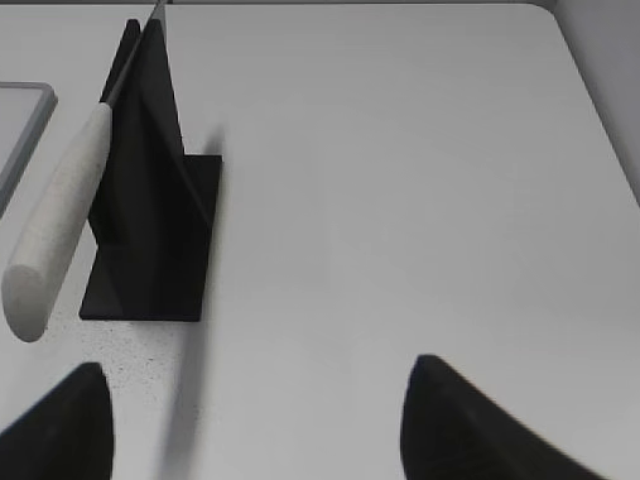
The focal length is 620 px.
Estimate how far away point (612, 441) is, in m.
0.341
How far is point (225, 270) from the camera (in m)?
0.424
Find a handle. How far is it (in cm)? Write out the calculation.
Pixel: (58, 212)
Opposite edges: (32, 210), (83, 229)
Size in pixels = sqrt((83 - 32)^2 + (229 - 210)^2) = 54 px
Actual size: about 2.1 cm
Distance from the camera = focal length * actual size / size in pixels = 620 * 2.1 / 54 = 24.1 cm
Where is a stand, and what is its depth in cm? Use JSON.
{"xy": [154, 221], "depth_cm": 39.0}
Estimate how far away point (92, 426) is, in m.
0.106
